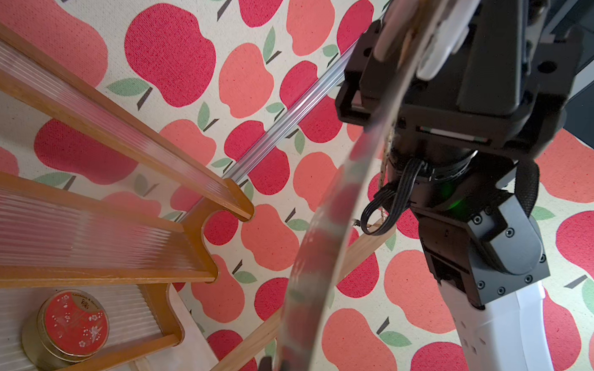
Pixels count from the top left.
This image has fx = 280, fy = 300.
| the spot at pixel x=149, y=228 observed depth | 49 cm |
| the spot at pixel x=178, y=40–the spot at pixel x=317, y=173 distance | 46 cm |
| the spot at pixel x=190, y=144 camera depth | 64 cm |
| camera range to the spot at pixel x=178, y=40 | 47 cm |
| closer one (the spot at pixel x=317, y=173, the spot at pixel x=278, y=53) | the spot at pixel x=278, y=53 |
| estimated depth of the spot at pixel x=447, y=173 | 19 cm |
| Distance (the spot at pixel x=190, y=144, the spot at pixel x=278, y=53) | 28 cm |
